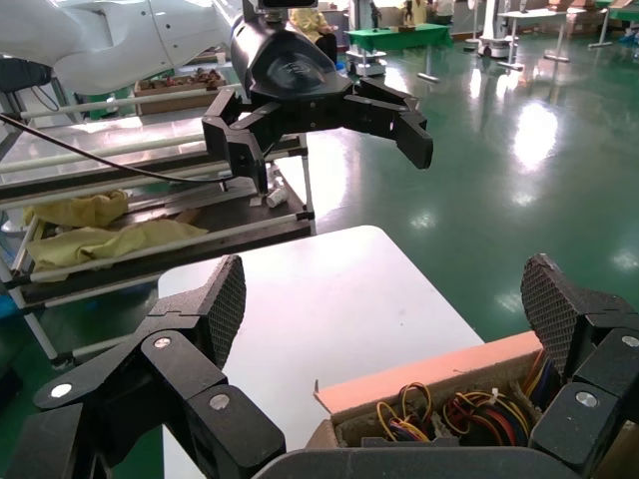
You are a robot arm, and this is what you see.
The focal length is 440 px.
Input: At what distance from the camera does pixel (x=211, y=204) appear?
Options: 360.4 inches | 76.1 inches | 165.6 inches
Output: 76.1 inches
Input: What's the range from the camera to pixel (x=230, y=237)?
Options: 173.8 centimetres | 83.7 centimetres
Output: 173.8 centimetres
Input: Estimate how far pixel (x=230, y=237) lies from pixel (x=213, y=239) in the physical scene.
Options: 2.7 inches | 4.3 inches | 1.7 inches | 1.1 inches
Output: 2.7 inches
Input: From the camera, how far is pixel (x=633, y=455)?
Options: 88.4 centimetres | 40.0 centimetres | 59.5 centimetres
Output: 40.0 centimetres
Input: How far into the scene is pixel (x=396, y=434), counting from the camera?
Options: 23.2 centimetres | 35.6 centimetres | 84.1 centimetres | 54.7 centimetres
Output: 35.6 centimetres
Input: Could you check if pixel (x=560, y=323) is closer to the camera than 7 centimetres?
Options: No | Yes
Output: No
